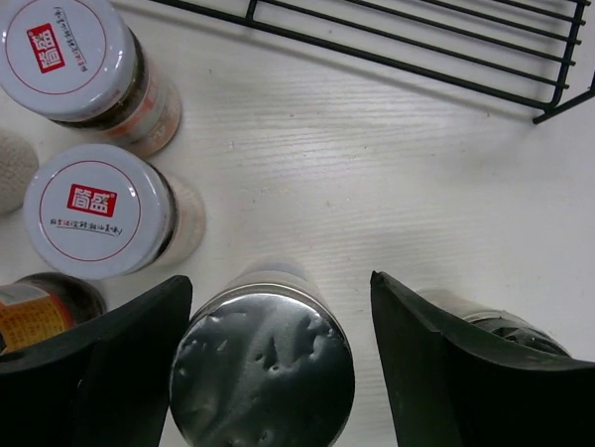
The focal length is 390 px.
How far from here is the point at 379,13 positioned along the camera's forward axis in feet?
0.911

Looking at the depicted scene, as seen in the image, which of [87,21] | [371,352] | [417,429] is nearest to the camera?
[417,429]

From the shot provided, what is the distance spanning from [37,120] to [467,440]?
1.002 ft

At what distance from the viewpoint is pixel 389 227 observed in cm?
26.9

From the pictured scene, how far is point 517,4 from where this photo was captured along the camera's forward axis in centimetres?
28.0

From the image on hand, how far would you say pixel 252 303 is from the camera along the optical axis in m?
0.107

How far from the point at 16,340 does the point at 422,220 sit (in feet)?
0.790

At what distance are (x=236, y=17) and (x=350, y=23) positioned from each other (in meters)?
0.078

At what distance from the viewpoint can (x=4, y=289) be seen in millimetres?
194

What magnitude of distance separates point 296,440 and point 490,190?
0.232 meters

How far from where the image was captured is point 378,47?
27.6 centimetres

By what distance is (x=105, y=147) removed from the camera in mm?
173

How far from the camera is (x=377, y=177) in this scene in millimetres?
271

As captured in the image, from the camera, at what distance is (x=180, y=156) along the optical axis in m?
0.265

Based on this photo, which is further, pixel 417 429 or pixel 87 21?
pixel 87 21

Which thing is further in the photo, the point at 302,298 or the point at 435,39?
the point at 435,39

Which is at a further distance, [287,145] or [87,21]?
[287,145]

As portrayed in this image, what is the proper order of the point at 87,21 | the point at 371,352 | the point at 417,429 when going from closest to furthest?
1. the point at 417,429
2. the point at 87,21
3. the point at 371,352

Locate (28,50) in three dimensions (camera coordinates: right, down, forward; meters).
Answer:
(-0.119, -0.077, 0.172)

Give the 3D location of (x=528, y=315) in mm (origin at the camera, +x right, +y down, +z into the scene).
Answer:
(160, 64, 269)

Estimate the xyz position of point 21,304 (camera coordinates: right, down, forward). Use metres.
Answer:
(-0.135, 0.040, 0.188)

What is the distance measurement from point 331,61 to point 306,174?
8.1 centimetres

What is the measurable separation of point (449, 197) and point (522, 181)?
2.14 inches
